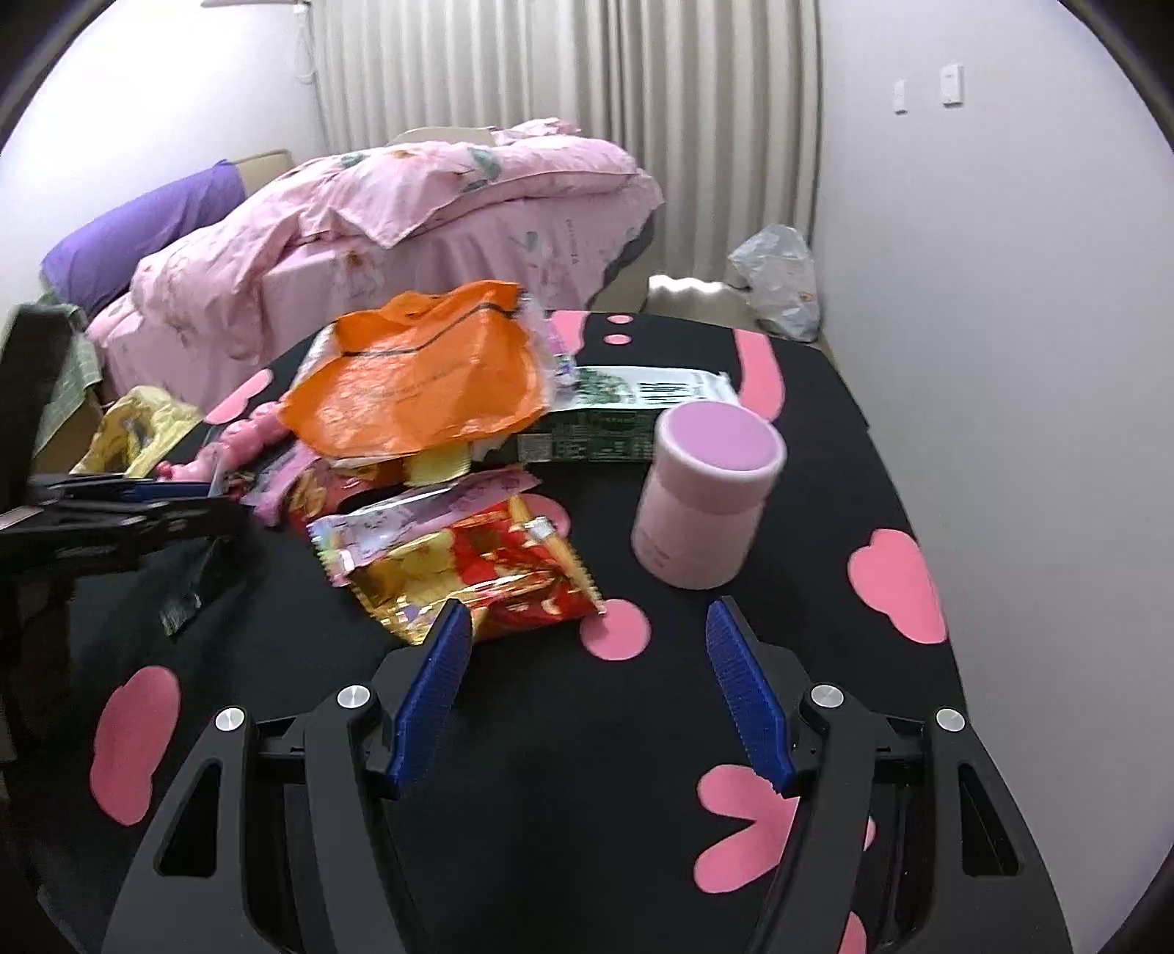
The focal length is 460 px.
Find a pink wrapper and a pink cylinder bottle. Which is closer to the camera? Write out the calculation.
Pink wrapper: pixel (348, 541), depth ~ 17.9 cm
Pink cylinder bottle: pixel (719, 459), depth ~ 15.5 cm
Depths: 15.5 < 17.9
Answer: pink cylinder bottle
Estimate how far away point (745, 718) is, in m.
0.084
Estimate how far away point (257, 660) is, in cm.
15.1
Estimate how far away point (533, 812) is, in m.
0.122
